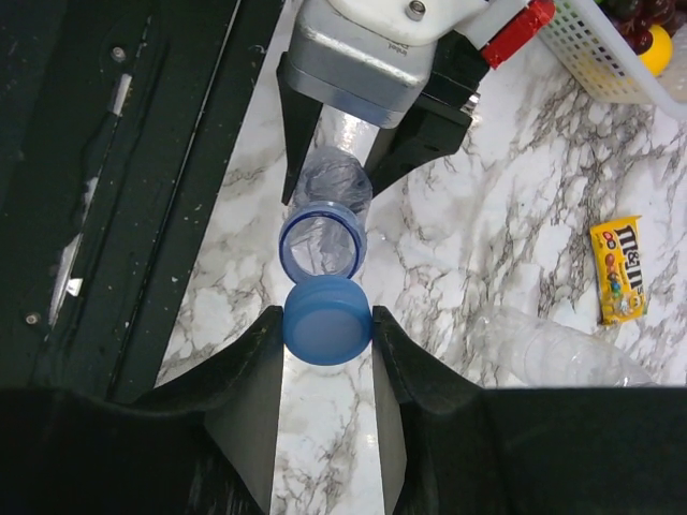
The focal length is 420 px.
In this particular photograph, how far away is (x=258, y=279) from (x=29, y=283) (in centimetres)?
19.4

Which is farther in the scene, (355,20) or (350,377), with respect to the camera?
(350,377)

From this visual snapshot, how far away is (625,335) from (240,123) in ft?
1.674

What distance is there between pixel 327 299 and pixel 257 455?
2.16 inches

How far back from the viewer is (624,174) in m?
0.492

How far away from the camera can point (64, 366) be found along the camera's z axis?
37.6cm

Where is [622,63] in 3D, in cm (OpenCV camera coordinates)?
(23.8, -16.9, 36.0)

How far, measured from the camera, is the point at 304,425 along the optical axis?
1.417ft

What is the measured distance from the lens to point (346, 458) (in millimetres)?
446

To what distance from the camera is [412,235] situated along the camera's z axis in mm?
439

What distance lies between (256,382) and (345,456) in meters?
0.400

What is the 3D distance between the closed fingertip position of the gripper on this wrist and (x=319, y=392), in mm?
307

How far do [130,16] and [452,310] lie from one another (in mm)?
413

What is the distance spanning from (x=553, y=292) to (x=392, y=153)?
356 millimetres

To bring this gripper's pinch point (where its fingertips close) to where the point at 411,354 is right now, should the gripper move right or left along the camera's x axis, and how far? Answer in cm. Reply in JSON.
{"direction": "right", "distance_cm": 2.1}

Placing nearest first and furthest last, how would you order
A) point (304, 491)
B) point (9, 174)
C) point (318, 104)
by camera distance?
point (318, 104), point (9, 174), point (304, 491)

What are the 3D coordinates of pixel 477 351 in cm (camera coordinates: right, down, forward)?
(14.6, 10.2, 46.9)

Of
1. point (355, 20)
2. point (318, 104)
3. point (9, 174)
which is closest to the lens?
point (355, 20)

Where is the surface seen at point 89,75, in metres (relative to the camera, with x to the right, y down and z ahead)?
(-0.220, -0.157, 0.356)

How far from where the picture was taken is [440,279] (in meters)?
0.451

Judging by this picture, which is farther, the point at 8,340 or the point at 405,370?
the point at 8,340

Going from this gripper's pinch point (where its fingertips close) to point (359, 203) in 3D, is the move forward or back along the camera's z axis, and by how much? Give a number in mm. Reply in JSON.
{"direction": "forward", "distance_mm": 90}

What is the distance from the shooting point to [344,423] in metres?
0.442

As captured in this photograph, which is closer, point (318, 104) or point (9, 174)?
point (318, 104)

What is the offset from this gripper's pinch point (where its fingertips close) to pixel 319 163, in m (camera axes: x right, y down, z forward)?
(-0.010, -0.076, 0.100)

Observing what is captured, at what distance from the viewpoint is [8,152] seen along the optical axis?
348 millimetres

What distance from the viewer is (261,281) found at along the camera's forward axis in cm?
40.8
